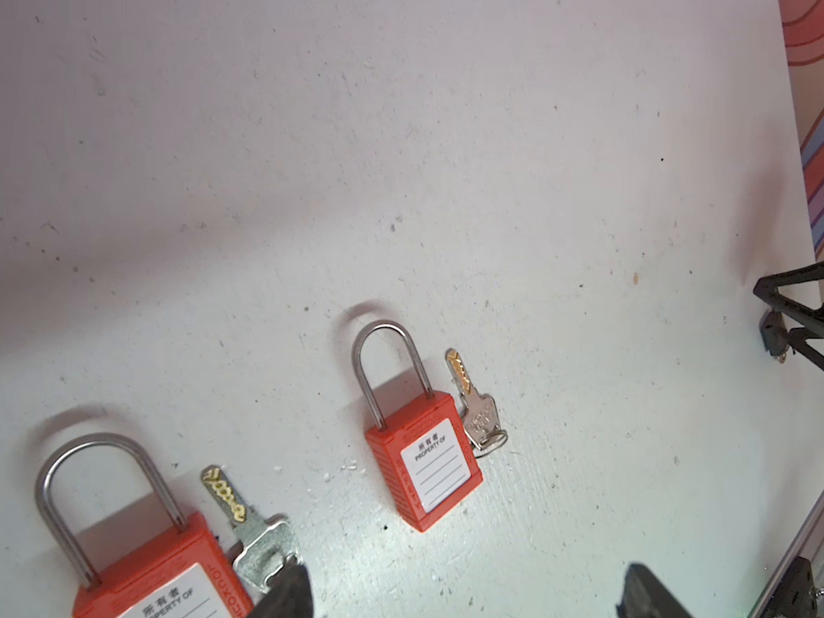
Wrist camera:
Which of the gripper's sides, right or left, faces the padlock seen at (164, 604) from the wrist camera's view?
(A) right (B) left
(B)
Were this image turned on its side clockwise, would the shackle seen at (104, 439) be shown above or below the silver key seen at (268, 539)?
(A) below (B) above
(B)
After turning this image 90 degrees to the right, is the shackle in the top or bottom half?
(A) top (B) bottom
(A)
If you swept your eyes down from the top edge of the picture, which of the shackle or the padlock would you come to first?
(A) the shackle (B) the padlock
(A)
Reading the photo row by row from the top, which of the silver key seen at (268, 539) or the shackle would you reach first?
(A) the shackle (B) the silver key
(A)
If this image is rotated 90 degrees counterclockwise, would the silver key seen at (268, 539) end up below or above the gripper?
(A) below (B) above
(A)
